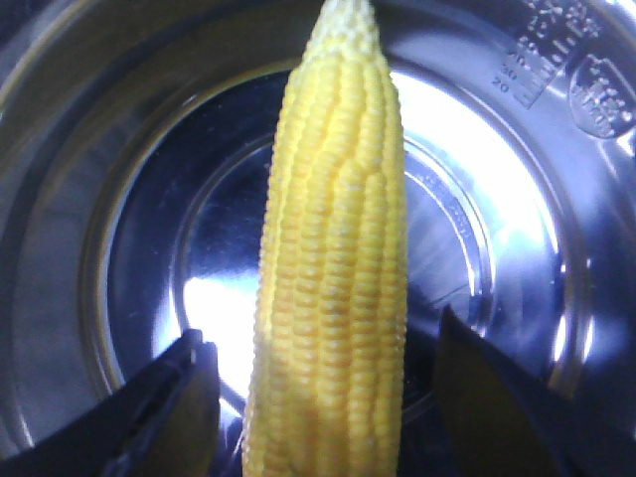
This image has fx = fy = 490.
Query: Which is nearer to us in this shot, the surface at (407, 176) or the surface at (325, 277)?
Result: the surface at (325, 277)
Query: What is the depth value of the surface at (217, 81)?
Result: 19.1 centimeters
Query: At what distance from the camera does the surface at (219, 266) appear?
Result: 19.7 centimeters
